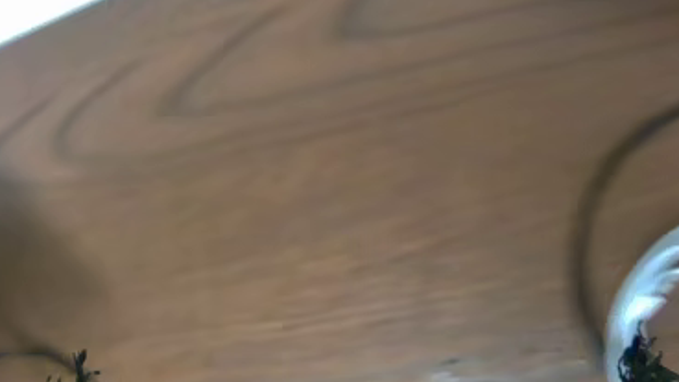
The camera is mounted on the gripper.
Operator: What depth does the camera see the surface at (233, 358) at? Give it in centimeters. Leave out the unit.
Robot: 37.0
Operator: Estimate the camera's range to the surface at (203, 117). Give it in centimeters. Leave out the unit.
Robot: 40.8
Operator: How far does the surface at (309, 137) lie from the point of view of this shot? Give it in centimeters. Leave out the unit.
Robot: 37.4
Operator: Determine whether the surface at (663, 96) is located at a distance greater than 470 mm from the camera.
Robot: Nope
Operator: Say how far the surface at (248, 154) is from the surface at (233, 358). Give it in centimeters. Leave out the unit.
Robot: 13.0
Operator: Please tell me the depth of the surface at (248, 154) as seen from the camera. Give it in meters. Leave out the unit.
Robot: 0.389
